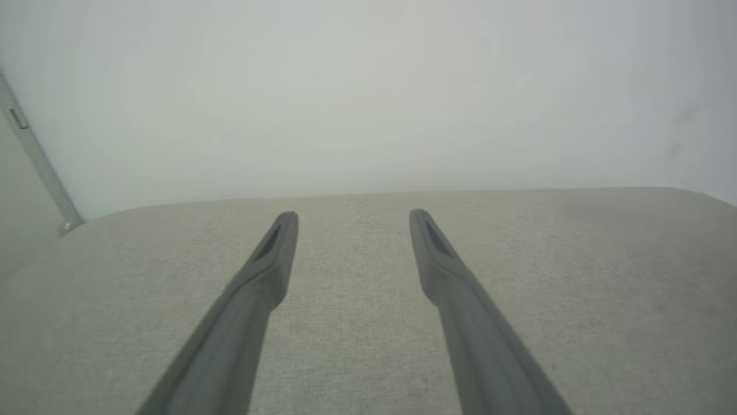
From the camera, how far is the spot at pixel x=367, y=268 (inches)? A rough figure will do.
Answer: Close to 12 inches.
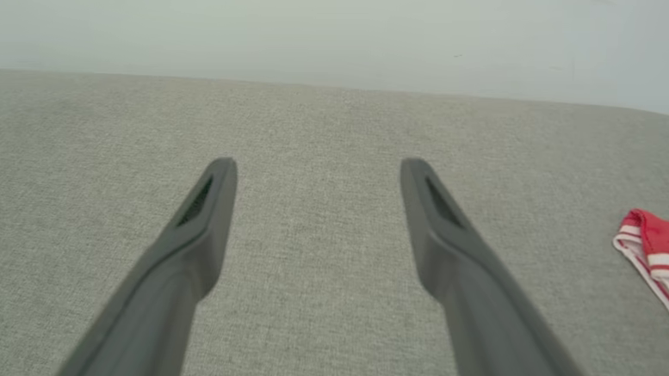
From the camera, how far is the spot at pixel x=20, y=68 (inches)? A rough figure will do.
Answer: Close to 29 inches.
